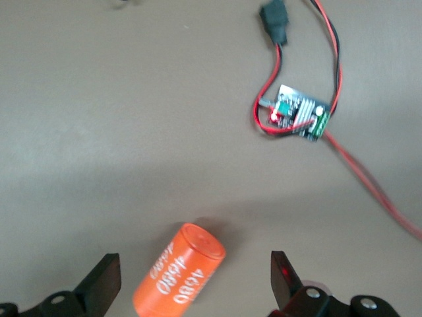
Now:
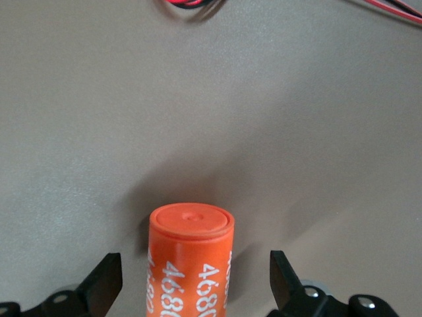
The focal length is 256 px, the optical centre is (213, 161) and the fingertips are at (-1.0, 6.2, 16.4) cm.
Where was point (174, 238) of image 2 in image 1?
[189, 245]
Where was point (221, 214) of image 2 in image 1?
[219, 248]
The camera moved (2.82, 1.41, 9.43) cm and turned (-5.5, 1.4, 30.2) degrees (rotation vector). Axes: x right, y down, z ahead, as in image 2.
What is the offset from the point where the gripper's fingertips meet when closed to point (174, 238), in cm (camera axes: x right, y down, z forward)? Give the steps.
Same point in image 1: (189, 245)
Lens distortion: small
Without the rotation = (189, 245) rotated by (5.5, -1.4, -30.2) degrees = (222, 222)
Disparity in x = 222 - 174 = 48 px
Pixels from centre = 222 - 213 = 9 px
Depth = (focal length * move right - pixels from centre * move ahead) / disparity = (256 * 2.82 - 9 * 9.43) / 48 = (721.92 - 84.87) / 48 = 637.05 / 48 = 13.3 cm
Right of the camera = (x - centre x) * depth / focal length = (174 - 213) * 13.3 / 256 = -2.0 cm
Down from the camera = (y - centre y) * depth / focal length = (238 - 161) * 13.3 / 256 = 4.0 cm
Offset = (right, down, depth) - fingertips = (-2.0, 4.0, 13.3) - (-1.0, 6.2, 16.4) = (-1.0, -2.2, -3.1) cm
If I closed now, would that point be between the fingertips? no
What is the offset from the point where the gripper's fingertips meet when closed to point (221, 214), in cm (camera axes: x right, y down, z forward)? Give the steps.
Same point in image 1: (219, 248)
Lens distortion: small
Without the rotation = (219, 248) rotated by (5.5, -1.4, -30.2) degrees = (248, 210)
Disparity in x = 248 - 221 = 27 px
Pixels from centre = 248 - 213 = 35 px
Depth = (focal length * move right - pixels from centre * move ahead) / disparity = (256 * 2.82 - 35 * 9.43) / 27 = (721.92 - 330.05) / 27 = 391.87 / 27 = 14.5 cm
Right of the camera = (x - centre x) * depth / focal length = (221 - 213) * 14.5 / 256 = 0.5 cm
Down from the camera = (y - centre y) * depth / focal length = (214 - 161) * 14.5 / 256 = 3.0 cm
Offset = (right, down, depth) - fingertips = (0.5, 3.0, 14.5) - (-1.0, 6.2, 16.4) = (1.5, -3.2, -1.9) cm
If I closed now, would that point be between the fingertips? no
